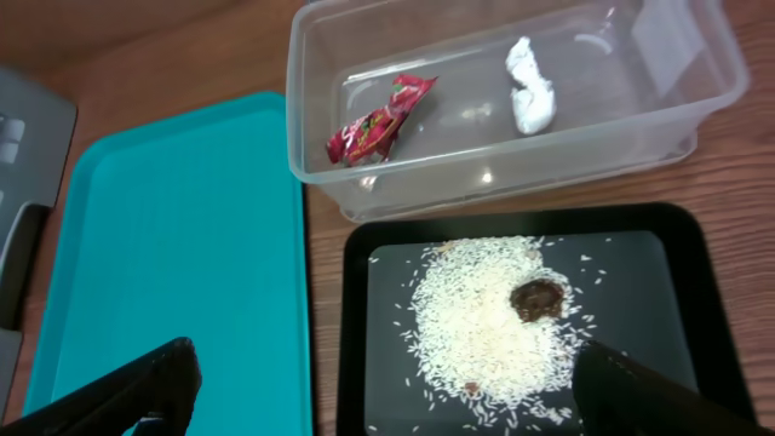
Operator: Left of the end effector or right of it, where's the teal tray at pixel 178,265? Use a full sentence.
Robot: To center on the teal tray at pixel 178,265, the arm must translate left.
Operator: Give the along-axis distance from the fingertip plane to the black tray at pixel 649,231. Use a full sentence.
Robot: Only counting the approach direction, the black tray at pixel 649,231 is forward of the fingertip plane by 0.215 m.
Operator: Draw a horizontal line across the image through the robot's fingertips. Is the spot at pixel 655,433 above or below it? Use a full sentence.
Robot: In the image, the spot at pixel 655,433 is below the robot's fingertips.
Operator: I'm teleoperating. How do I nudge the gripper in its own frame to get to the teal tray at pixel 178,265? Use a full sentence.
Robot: The hand-frame displacement from the fingertips to the teal tray at pixel 178,265 is 0.222 m left, 0.151 m down and 0.286 m forward.
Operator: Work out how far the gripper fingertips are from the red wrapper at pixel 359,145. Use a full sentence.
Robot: Right now, the red wrapper is 0.285 m from the gripper tips.
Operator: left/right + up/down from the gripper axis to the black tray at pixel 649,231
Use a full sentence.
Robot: The in-plane displacement from the gripper axis to the black tray at pixel 649,231 amounts to 0.216 m right and 0.073 m down.
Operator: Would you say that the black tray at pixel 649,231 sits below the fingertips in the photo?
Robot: No.
